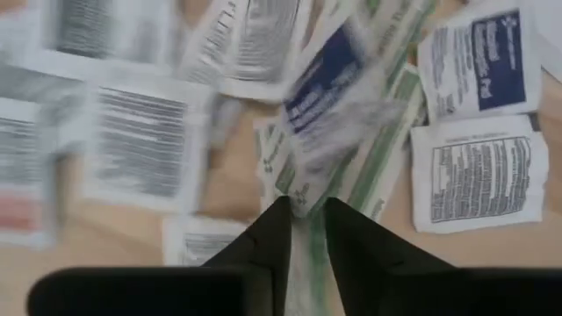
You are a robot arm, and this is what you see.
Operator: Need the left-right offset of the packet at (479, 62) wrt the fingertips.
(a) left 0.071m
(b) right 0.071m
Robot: (b) right 0.071m
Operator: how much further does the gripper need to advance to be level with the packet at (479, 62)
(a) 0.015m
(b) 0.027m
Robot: (b) 0.027m
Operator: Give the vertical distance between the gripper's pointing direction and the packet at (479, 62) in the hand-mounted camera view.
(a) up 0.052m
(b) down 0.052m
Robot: (a) up 0.052m
